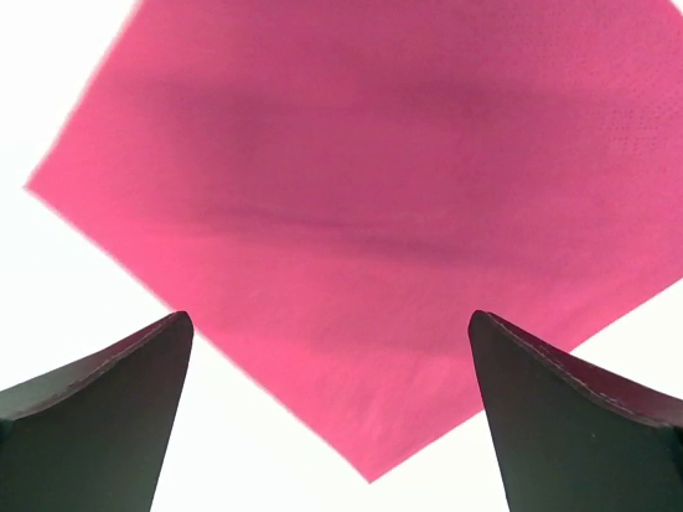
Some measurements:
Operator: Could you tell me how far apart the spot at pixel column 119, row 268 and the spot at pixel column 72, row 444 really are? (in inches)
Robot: roughly 5.5 in
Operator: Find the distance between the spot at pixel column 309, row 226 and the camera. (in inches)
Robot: Its depth is about 7.4 in.
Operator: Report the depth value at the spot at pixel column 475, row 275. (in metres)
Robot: Approximately 0.185 m.
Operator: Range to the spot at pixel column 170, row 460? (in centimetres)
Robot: About 24.6 cm.
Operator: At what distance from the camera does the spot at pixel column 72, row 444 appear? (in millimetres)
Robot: Looks like 82 mm.
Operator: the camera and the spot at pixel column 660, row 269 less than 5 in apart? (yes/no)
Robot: no
